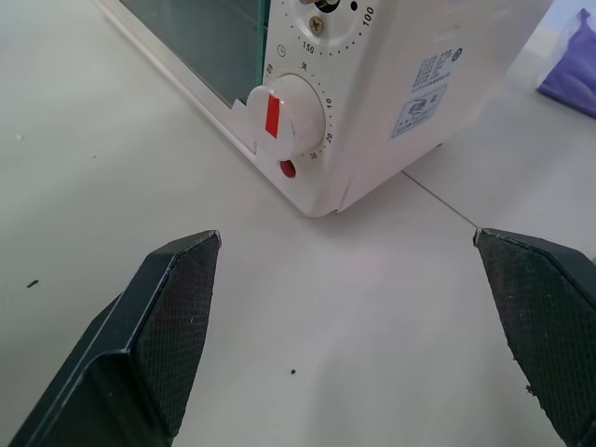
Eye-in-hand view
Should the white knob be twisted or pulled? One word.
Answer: Twisted
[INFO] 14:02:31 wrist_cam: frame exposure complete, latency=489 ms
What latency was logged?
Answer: The logged latency was 489 ms.
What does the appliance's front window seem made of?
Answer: Clear glass
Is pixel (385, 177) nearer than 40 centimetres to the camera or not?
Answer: Yes.
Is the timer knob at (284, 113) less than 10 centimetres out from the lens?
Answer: No.
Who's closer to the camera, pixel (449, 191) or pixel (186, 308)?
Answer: Pixel (186, 308).
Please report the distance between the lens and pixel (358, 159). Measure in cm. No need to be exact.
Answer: About 20 centimetres.
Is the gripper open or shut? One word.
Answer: Open
